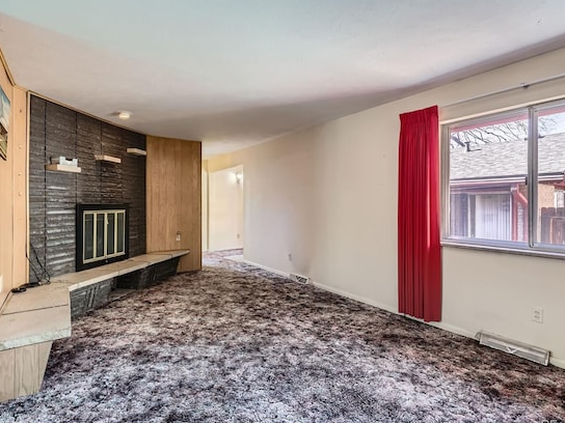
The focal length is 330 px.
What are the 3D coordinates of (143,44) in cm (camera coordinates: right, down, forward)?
(-95, -114, 225)

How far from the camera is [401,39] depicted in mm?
2269

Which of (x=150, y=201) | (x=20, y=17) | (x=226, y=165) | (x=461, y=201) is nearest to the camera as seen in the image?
(x=20, y=17)

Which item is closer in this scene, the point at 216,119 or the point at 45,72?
the point at 45,72

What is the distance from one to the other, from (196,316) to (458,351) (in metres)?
2.46

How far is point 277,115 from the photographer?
4.19m

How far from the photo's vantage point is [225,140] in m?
5.76

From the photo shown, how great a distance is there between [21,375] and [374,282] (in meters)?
3.28

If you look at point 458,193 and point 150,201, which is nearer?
point 458,193

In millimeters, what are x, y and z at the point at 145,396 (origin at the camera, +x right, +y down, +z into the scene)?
(-843, 1143, 2028)

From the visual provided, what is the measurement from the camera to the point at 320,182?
186 inches

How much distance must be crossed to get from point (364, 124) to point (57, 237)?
145 inches

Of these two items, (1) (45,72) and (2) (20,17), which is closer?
(2) (20,17)

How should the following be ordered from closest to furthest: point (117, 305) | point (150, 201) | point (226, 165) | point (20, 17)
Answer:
point (20, 17)
point (117, 305)
point (150, 201)
point (226, 165)

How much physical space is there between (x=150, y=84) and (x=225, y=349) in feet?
8.01

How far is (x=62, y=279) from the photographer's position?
3416 millimetres

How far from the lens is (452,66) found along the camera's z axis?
9.05 feet

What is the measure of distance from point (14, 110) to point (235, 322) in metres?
2.85

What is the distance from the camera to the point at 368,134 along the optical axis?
3.96 m

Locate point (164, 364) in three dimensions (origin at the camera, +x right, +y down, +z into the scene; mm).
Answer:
(-874, 1135, 2439)

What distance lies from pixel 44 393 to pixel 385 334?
2639 millimetres

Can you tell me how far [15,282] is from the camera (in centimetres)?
300

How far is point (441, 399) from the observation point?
6.63 feet
